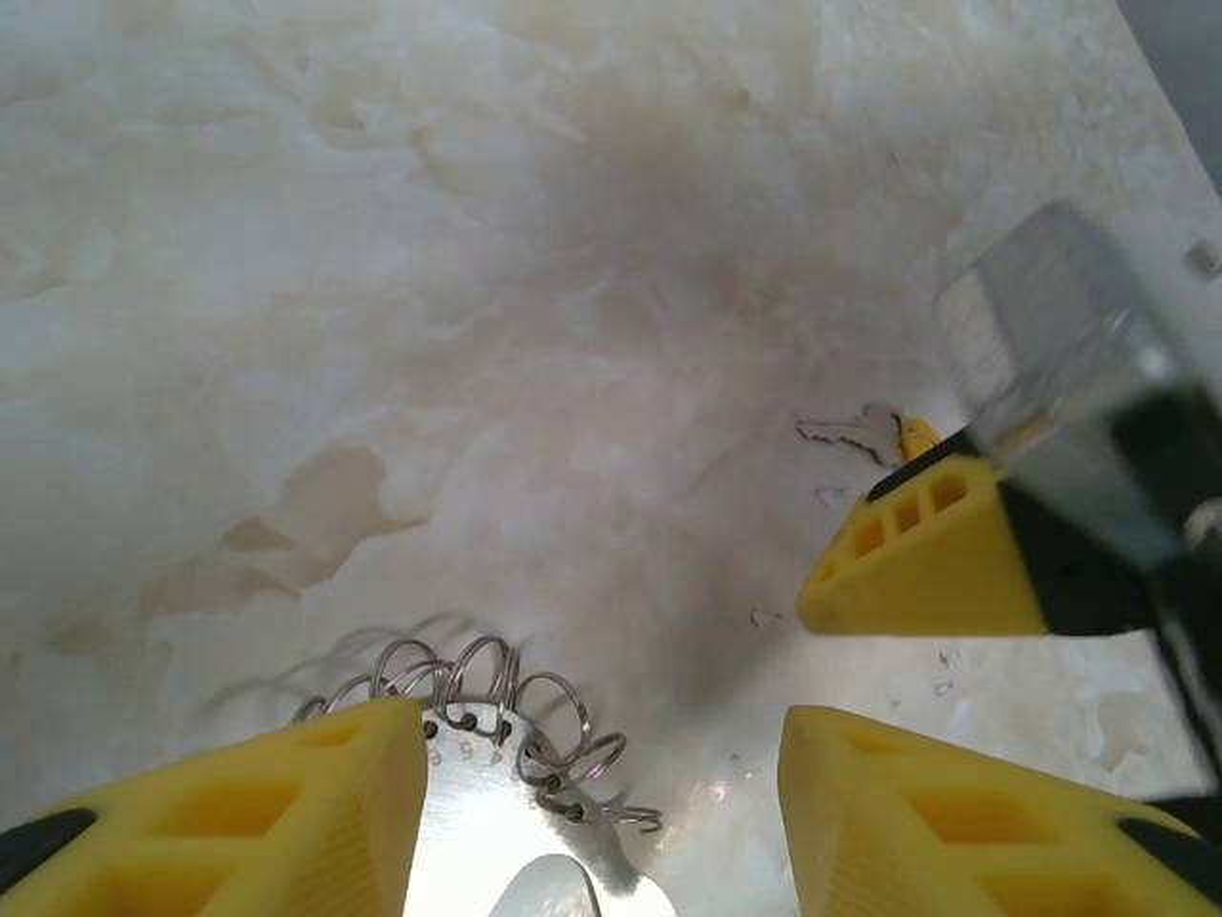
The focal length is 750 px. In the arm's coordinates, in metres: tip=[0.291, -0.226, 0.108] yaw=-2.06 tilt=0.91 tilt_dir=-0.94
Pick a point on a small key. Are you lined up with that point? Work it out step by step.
Small key: at (869, 432)
Going straight down, the gripper lands at: (405, 731)
Gap right in the image ~ 0.155 m
Gap up in the image ~ 0.102 m
Image right, in the arm's axes = (cos(yaw), sin(yaw)) = (cos(-2.06), sin(-2.06)) = (-0.470, -0.883)
Image up, in the arm's axes = (-sin(yaw), cos(yaw)) = (0.883, -0.470)
Move = gap right * image right + gap up * image up = 0.155 * (-0.470, -0.883) + 0.102 * (0.883, -0.470) = (0.017, -0.185) m
Goal = tip + move = (0.291, -0.226) + (0.017, -0.185) = (0.308, -0.411) m
Distance to move = sqrt(0.017**2 + (-0.185)**2) = 0.186 m
Lined up (within 0.02 m)? 0.186 >= 0.02, so no
